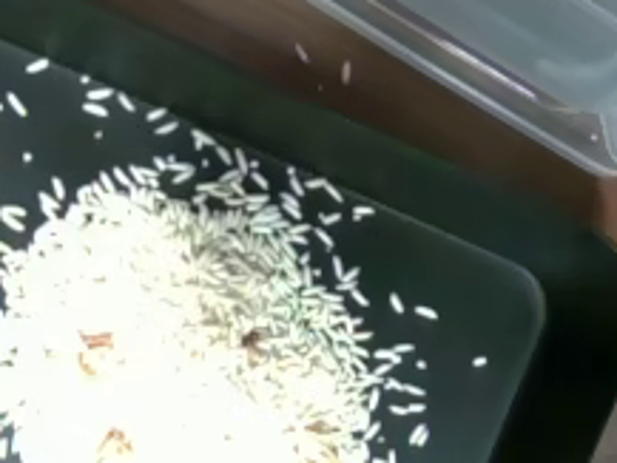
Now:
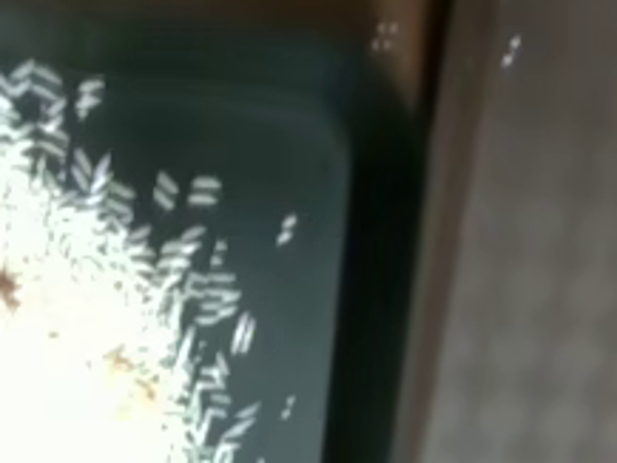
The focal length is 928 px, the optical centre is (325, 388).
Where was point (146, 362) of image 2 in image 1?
[340, 429]
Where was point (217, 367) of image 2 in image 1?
[391, 454]
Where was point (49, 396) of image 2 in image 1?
[253, 438]
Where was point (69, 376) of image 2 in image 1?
[274, 426]
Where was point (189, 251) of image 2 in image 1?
[400, 353]
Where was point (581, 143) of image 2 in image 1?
out of view
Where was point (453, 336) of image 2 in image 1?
out of view
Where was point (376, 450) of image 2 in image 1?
out of view
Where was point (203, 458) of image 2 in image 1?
out of view
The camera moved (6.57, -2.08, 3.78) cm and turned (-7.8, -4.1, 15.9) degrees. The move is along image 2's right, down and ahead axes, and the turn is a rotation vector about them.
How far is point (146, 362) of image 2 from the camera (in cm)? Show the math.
Match in image 1: (340, 429)
Lens distortion: small
With the camera's turn undone = (340, 429) rotated by (7.8, 4.1, -15.9) degrees = (399, 289)
Disparity in x = 399 − 146 = 253 px
Pixels from centre = 399 − 325 = 74 px
Depth = (focal length × move right − pixels from centre × move ahead) / disparity = (928 × 6.57 − 74 × 3.78) / 253 = (6096.96 − 279.72) / 253 = 5817.24 / 253 = 23.0 cm
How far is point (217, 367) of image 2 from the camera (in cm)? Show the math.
Match in image 1: (391, 454)
Lens distortion: small
With the camera's turn undone = (391, 454) rotated by (7.8, 4.1, -15.9) degrees = (456, 299)
Disparity in x = 456 − 217 = 239 px
Pixels from centre = 456 − 325 = 131 px
Depth = (focal length × move right − pixels from centre × move ahead) / disparity = (928 × 6.57 − 131 × 3.78) / 239 = (6096.96 − 495.18) / 239 = 5601.78 / 239 = 23.4 cm
